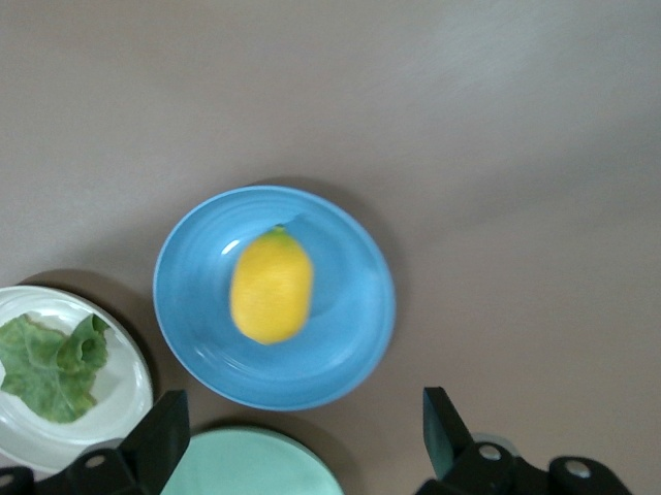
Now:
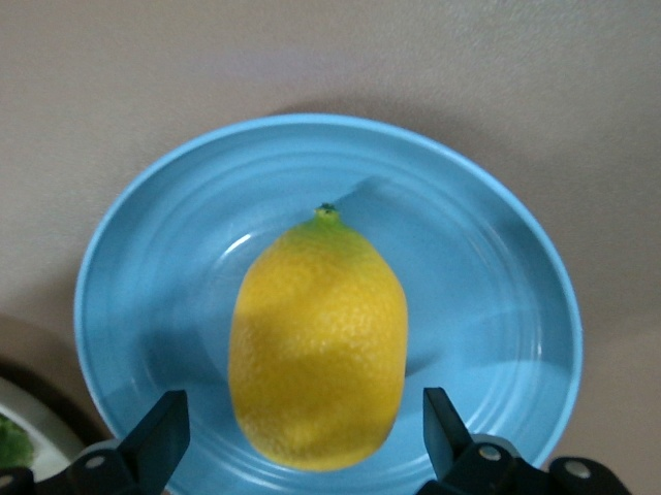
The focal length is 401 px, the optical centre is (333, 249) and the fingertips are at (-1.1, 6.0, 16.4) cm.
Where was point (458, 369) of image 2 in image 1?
[340, 312]
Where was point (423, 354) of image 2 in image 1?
[325, 303]
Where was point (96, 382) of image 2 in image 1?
[161, 314]
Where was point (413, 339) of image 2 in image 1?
[320, 294]
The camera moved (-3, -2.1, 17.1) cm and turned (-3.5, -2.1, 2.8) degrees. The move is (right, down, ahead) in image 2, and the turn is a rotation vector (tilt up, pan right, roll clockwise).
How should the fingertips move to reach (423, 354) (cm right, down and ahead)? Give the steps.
In image 1: (325, 303)
Lens distortion: small
Corrected for the turn = (325, 303) rotated by (3.5, 2.1, -2.8) degrees = (342, 278)
Disparity in x = 342 - 423 = -81 px
Pixels from centre = 342 - 333 = 9 px
Depth = (focal length × move right - pixels from centre × move ahead) / disparity = (401 × (-3) - 9 × 17.1) / (-81) = (-1203 - 153.9) / (-81) = -1356.9 / (-81) = 16.8 cm
Right of the camera = (x - centre x) × depth / focal length = (423 - 333) × 16.8 / 401 = 3.8 cm
Down from the camera = (y - centre y) × depth / focal length = (354 - 249) × 16.8 / 401 = 4.4 cm
From the fingertips = (right, down, depth) - fingertips = (3.8, 4.4, 16.8) - (-1.1, 6.0, 16.4) = (4.9, -1.6, 0.4) cm
Between the fingers? maybe
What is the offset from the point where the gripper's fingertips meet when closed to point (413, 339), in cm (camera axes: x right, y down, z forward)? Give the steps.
In image 1: (320, 294)
Lens distortion: small
Corrected for the turn = (320, 294) rotated by (3.5, 2.1, -2.8) degrees = (336, 270)
Disparity in x = 336 - 413 = -77 px
Pixels from centre = 336 - 333 = 3 px
Depth = (focal length × move right - pixels from centre × move ahead) / disparity = (401 × (-3) - 3 × 17.1) / (-77) = (-1203 - 51.3) / (-77) = -1254.3 / (-77) = 16.3 cm
Right of the camera = (x - centre x) × depth / focal length = (413 - 333) × 16.3 / 401 = 3.3 cm
Down from the camera = (y - centre y) × depth / focal length = (339 - 249) × 16.3 / 401 = 3.7 cm
From the fingertips = (right, down, depth) - fingertips = (3.3, 3.7, 16.3) - (-1.1, 6.0, 16.4) = (4.4, -2.3, -0.1) cm
Between the fingers? no
